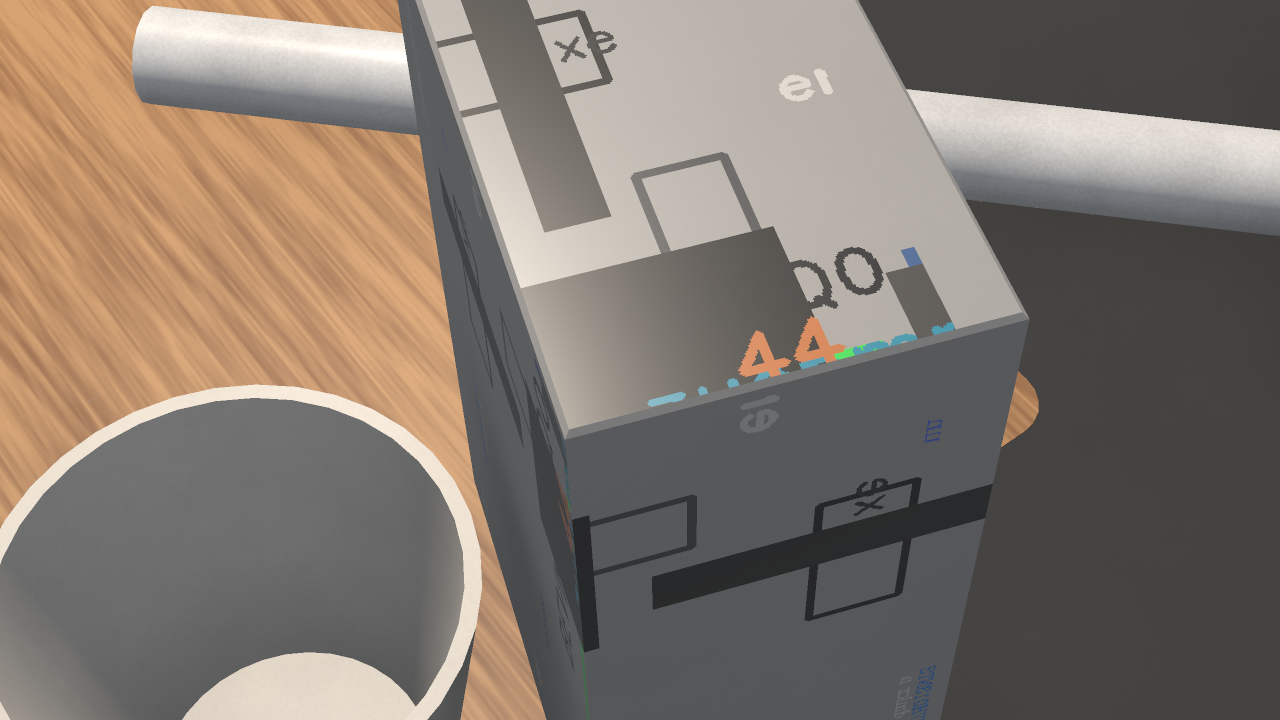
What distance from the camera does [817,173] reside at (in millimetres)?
269

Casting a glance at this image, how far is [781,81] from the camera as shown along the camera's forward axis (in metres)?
0.280

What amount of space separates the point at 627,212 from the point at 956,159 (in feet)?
0.709

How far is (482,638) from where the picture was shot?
415 millimetres

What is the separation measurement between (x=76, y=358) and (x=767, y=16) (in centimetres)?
23.4

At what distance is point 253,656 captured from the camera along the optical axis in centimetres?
40.6

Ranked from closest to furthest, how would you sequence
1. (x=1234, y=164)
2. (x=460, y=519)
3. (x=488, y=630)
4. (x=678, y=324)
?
(x=678, y=324) < (x=460, y=519) < (x=488, y=630) < (x=1234, y=164)

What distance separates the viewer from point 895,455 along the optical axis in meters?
0.271

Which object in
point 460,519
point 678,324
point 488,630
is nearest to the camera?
point 678,324

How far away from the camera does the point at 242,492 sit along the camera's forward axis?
0.375 metres

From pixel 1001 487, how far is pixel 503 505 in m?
0.123

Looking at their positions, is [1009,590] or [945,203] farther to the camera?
[1009,590]

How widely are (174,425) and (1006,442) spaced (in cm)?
18.6

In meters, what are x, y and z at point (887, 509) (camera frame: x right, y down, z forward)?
(0.035, 0.021, 0.282)

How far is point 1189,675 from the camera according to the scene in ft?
1.333

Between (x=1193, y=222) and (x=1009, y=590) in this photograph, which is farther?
(x=1193, y=222)

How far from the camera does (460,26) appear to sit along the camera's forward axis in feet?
0.945

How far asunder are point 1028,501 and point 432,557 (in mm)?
142

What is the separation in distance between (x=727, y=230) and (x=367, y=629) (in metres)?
0.166

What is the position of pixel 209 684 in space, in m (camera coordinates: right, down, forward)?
(-0.088, 0.066, 0.403)

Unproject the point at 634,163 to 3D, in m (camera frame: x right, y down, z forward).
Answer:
(-0.001, -0.027, 0.271)

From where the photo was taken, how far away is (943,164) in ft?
0.886

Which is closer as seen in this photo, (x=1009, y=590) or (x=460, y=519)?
(x=460, y=519)
